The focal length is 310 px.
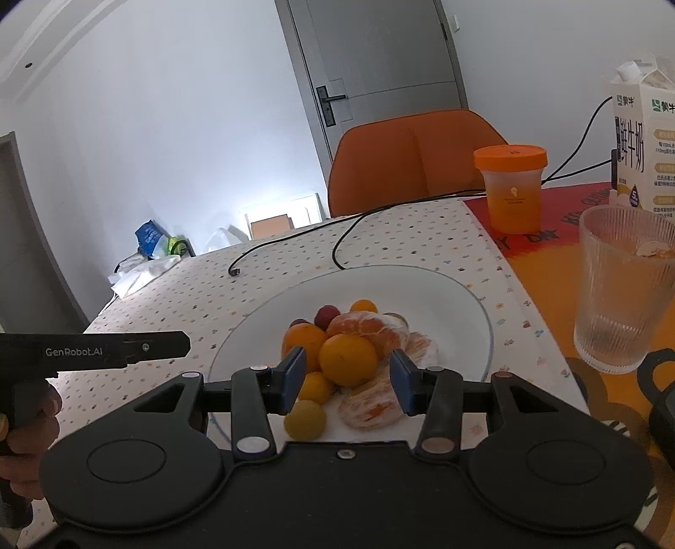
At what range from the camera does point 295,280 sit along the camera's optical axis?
398 mm

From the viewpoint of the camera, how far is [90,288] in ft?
6.976

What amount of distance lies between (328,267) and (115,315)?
42.2 cm

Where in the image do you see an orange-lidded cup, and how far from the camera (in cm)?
(511, 190), 34.2 cm

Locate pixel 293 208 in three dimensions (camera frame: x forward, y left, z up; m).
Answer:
(1.802, 0.312, 0.414)

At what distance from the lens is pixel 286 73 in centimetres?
142.9

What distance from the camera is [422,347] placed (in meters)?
0.207

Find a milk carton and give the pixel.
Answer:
(641, 139)

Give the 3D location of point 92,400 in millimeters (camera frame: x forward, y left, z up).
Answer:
(268, 309, -147)

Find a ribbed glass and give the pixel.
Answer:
(625, 287)

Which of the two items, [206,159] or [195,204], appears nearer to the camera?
[206,159]

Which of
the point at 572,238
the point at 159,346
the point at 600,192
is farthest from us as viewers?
the point at 600,192

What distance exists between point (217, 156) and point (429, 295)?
1796mm

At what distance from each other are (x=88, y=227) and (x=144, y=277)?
2111 millimetres

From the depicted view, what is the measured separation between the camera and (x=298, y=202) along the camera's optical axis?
178.6 cm

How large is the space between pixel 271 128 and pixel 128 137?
40.40 inches

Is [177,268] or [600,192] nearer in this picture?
[600,192]

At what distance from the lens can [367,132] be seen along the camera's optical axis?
2.392 ft

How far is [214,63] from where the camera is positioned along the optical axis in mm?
1376

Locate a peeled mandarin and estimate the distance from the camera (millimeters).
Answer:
(371, 327), 213 millimeters

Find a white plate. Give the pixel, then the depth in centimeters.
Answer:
[443,296], 24.3 centimeters

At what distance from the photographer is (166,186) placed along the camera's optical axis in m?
1.735
